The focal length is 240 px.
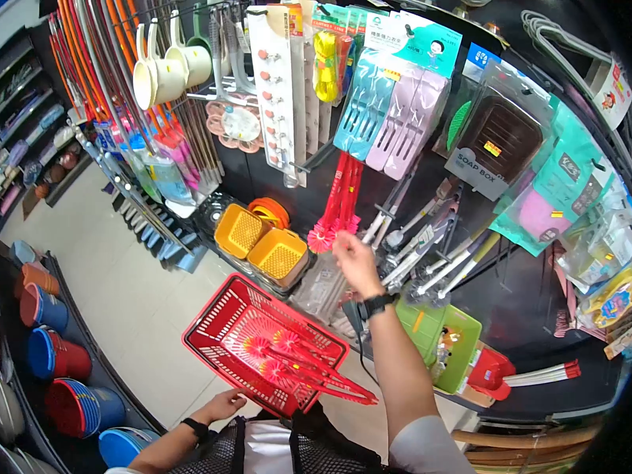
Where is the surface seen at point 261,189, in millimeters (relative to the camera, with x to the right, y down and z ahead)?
(-315, -274, 1369)

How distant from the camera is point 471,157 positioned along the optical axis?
0.258 metres

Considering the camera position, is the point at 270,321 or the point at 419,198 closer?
the point at 419,198

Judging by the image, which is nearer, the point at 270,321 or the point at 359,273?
the point at 359,273

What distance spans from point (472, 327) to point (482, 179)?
1230 mm

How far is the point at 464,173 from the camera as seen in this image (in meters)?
0.285

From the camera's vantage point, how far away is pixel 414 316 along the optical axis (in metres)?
1.030

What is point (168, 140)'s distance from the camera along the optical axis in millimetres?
970

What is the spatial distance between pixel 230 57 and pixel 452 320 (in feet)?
5.369

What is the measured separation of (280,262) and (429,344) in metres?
0.865

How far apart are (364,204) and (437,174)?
1.181ft

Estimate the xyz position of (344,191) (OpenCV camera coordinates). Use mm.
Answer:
(82, -129, 686)

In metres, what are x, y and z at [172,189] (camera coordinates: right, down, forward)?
(-0.813, -0.265, 1.191)

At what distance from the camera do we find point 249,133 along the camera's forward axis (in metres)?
0.814

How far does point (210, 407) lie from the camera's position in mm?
420

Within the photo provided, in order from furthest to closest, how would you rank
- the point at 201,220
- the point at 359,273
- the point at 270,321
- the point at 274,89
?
the point at 201,220
the point at 270,321
the point at 359,273
the point at 274,89

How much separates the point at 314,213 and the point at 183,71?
978 mm

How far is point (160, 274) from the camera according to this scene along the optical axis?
1.579 meters

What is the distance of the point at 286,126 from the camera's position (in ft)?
1.459

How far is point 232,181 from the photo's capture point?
1443 millimetres

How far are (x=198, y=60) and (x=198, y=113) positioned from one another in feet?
1.133

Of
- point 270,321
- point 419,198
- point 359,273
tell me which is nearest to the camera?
point 359,273

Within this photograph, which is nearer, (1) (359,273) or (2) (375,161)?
(2) (375,161)
